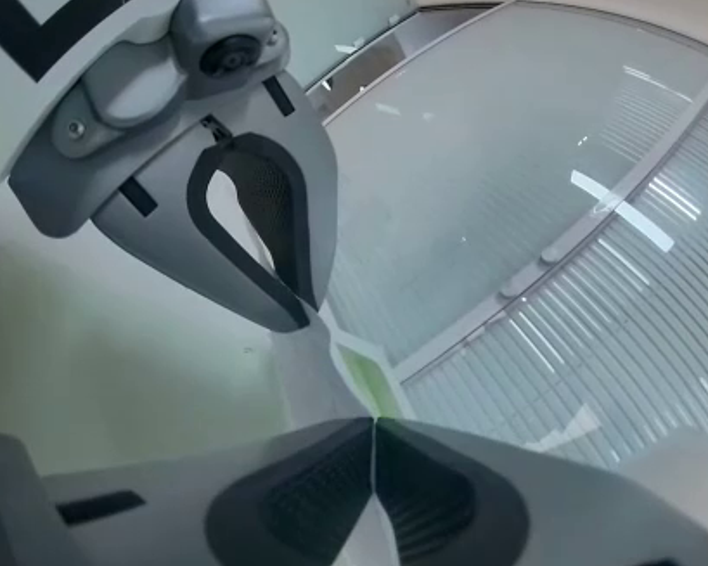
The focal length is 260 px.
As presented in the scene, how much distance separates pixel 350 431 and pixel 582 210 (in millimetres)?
538

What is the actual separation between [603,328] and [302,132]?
1.515ft

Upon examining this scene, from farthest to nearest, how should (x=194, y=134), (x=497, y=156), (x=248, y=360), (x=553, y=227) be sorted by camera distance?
(x=497, y=156) → (x=553, y=227) → (x=248, y=360) → (x=194, y=134)

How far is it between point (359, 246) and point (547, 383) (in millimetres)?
495

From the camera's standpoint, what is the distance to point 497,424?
0.341 metres

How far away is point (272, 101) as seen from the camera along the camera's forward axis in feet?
0.278

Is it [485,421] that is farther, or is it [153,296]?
[485,421]

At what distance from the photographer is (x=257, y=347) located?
0.288m

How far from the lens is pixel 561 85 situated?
48.0cm

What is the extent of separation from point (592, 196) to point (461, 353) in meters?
0.392

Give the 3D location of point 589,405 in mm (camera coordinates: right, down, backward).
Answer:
(338, 177, -270)

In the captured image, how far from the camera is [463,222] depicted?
0.511 metres

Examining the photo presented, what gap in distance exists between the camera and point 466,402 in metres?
0.384

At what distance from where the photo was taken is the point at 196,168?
3.04 inches

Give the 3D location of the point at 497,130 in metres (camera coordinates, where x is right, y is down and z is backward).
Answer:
(0.350, -0.384, -0.544)

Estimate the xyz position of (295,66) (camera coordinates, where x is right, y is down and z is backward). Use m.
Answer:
(-0.424, -1.477, -1.495)

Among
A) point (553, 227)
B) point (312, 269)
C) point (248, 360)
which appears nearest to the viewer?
point (312, 269)

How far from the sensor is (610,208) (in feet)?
1.102

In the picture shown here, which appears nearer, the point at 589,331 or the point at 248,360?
the point at 248,360

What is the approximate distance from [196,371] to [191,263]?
0.174 meters

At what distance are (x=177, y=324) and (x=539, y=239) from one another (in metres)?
0.547

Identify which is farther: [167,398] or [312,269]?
[167,398]

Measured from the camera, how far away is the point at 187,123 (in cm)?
6.9
